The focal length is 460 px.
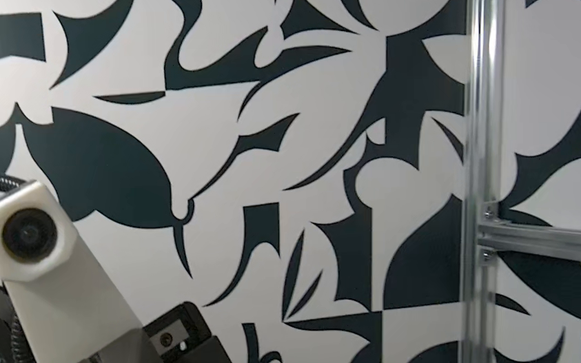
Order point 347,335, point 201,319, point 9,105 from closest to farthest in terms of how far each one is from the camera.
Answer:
point 201,319
point 9,105
point 347,335

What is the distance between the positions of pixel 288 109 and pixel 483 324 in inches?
17.52

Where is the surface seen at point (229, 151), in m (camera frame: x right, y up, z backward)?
(-0.097, 0.040, -0.710)

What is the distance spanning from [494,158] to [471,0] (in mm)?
221

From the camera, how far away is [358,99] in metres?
0.78

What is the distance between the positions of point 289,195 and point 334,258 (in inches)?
4.74

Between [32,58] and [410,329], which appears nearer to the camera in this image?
[32,58]

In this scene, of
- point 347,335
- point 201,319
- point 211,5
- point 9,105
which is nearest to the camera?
point 201,319

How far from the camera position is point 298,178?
74.7 cm

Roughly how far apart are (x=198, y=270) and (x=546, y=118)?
50.1 cm

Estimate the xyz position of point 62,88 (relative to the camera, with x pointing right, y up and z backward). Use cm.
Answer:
(-32.5, 12.9, -62.6)

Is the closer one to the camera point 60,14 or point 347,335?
point 60,14

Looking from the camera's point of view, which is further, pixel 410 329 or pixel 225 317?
pixel 410 329

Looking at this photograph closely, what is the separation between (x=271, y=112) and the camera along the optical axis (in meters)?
0.73

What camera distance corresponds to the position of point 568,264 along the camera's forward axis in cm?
71.2

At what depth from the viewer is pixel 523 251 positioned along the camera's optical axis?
2.426 feet

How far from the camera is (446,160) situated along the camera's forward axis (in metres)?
0.83

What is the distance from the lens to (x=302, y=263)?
0.75 metres

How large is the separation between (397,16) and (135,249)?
1.660 ft

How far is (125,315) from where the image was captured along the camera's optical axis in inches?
7.73

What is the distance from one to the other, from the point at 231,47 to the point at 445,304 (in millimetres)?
514

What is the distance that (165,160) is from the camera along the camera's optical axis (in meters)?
0.68

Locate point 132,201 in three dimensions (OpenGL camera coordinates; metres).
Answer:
(-0.234, -0.026, -0.660)
